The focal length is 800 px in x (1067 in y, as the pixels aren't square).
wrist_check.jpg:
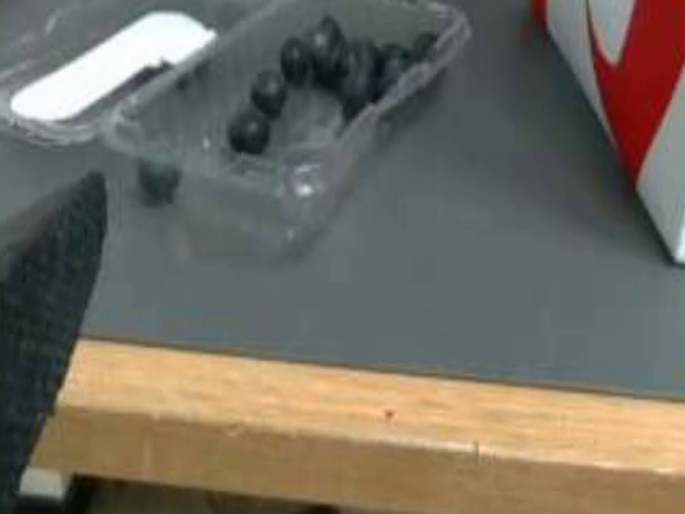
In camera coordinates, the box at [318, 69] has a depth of 43.3 centimetres.
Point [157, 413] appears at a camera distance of 24.7 centimetres.
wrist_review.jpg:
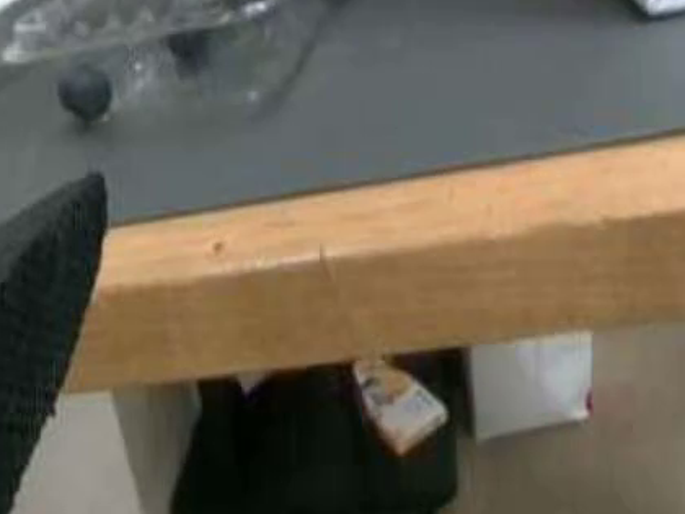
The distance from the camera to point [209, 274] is 18.1 centimetres.
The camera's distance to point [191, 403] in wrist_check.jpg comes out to 25.1 centimetres.
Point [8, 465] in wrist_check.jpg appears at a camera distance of 9.8 centimetres.
